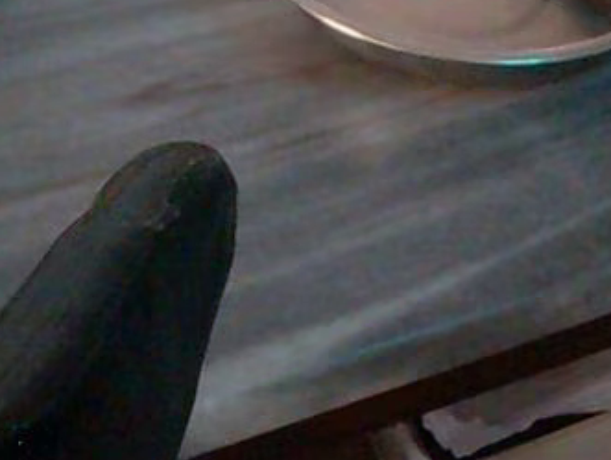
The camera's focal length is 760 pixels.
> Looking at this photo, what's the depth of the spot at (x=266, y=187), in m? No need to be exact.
0.20 m
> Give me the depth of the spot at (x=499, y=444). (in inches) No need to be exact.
27 in
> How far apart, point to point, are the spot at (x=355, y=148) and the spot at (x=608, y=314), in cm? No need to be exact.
8 cm
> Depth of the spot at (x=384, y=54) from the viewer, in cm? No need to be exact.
22 cm
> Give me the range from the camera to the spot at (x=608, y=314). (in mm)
178 mm
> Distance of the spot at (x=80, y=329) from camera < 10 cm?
yes
